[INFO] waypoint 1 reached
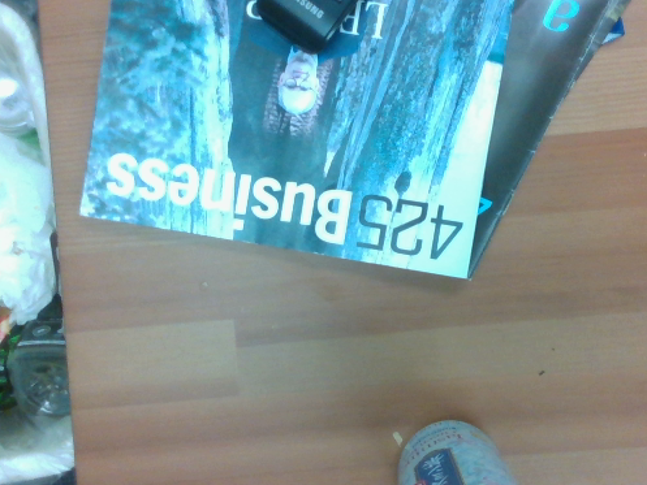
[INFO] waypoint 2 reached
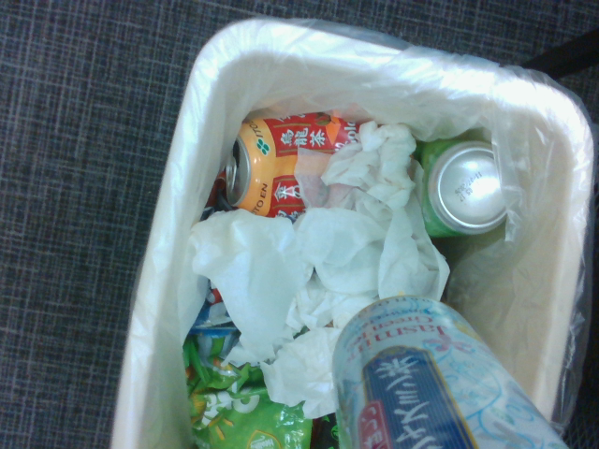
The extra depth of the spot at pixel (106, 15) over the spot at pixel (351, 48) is 3.6 inches.
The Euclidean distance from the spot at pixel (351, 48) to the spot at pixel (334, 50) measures 0.3 inches.
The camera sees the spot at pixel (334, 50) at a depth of 9.7 inches.
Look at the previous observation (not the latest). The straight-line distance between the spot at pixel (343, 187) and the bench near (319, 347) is 3.7 inches.
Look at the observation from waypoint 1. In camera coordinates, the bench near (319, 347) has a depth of 17.9 inches.
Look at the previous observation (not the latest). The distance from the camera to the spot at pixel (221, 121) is 17.6 inches.
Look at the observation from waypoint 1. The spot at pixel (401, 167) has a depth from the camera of 17.2 inches.
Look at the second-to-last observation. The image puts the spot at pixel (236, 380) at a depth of 18.0 inches.
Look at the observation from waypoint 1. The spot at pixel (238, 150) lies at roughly 17.6 inches from the camera.
